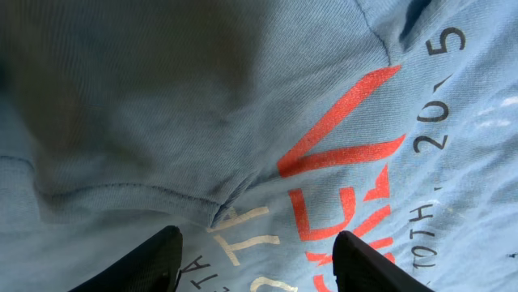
To aim the TCP right at the blue cloth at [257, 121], is that up or down in the image? Up.
Project the fingertip-to-blue cloth vector onto the approach axis: how long is it? Measure in mm. 31mm.
